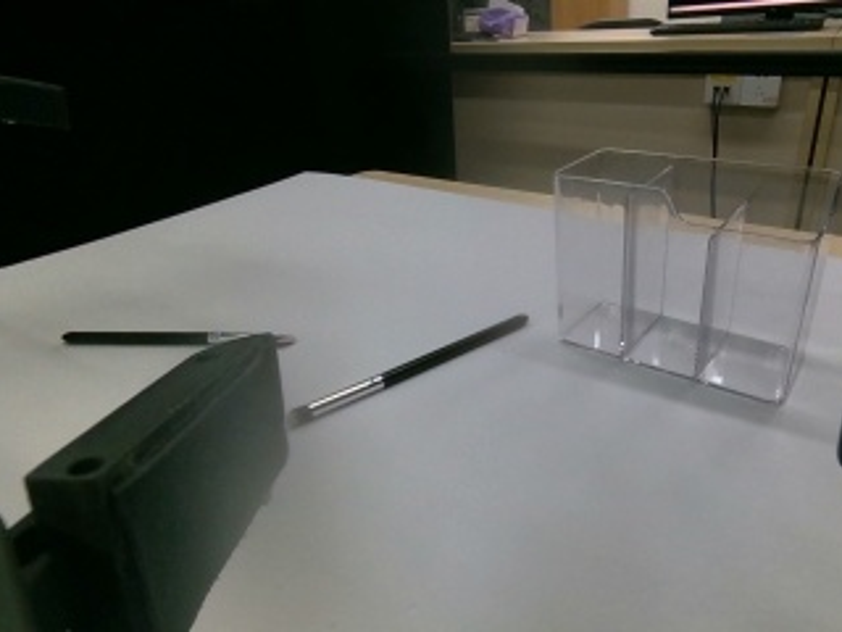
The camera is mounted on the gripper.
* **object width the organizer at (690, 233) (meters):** 0.126
